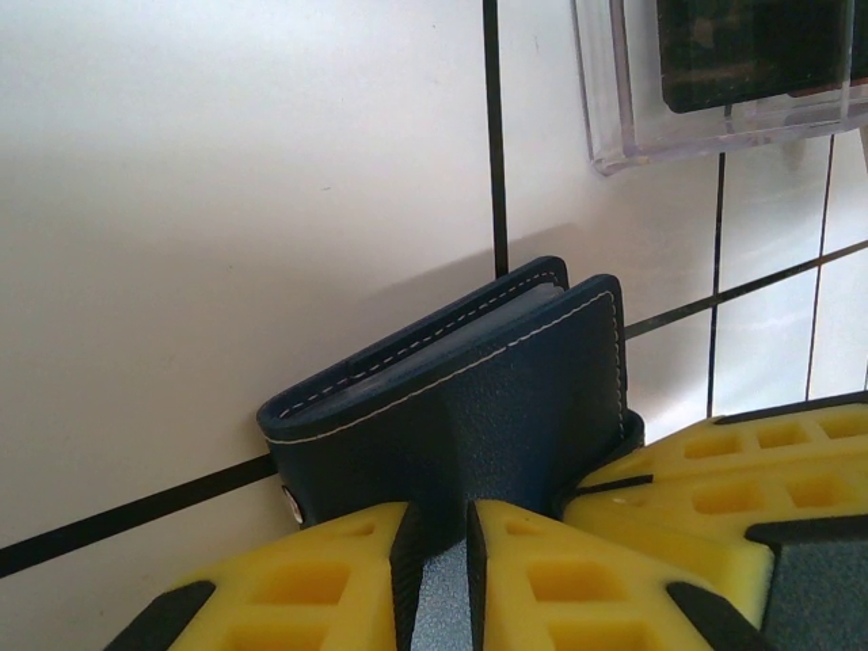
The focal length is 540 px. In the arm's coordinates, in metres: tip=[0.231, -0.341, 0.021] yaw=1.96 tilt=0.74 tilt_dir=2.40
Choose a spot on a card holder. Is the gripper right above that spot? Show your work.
Card holder: at (475, 393)
Spot straight below the gripper: (435, 521)
Gap right in the picture ≈ 0.007 m
Gap up in the picture ≈ 0.023 m
Picture right, in the arm's axes = (cos(yaw), sin(yaw)) = (cos(1.96), sin(1.96)) = (-0.379, 0.925)
Picture up, in the arm's axes = (-sin(yaw), cos(yaw)) = (-0.925, -0.379)
Move = gap right × picture right + gap up × picture up = 0.007 × (-0.379, 0.925) + 0.023 × (-0.925, -0.379) = (-0.024, -0.002) m
Target = tip + move = (0.231, -0.341) + (-0.024, -0.002) = (0.207, -0.343) m
Length of the move = √((-0.024)² + (-0.002)²) = 0.024 m
Lined up (within 0.02 m)? 0.024 ≥ 0.02, so no
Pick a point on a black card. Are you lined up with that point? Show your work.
Black card: at (753, 54)
Spot straight below the gripper: (435, 521)
Gap right in the picture ≈ 0.079 m
Gap up in the picture ≈ 0.090 m
Picture right, in the arm's axes = (cos(yaw), sin(yaw)) = (cos(1.96), sin(1.96)) = (-0.379, 0.925)
Picture up, in the arm's axes = (-sin(yaw), cos(yaw)) = (-0.925, -0.379)
Move = gap right × picture right + gap up × picture up = 0.079 × (-0.379, 0.925) + 0.090 × (-0.925, -0.379) = (-0.113, 0.039) m
Target = tip + move = (0.231, -0.341) + (-0.113, 0.039) = (0.118, -0.302) m
Length of the move = √((-0.113)² + 0.039²) = 0.120 m
Lined up (within 0.02 m)? 0.120 ≥ 0.02, so no
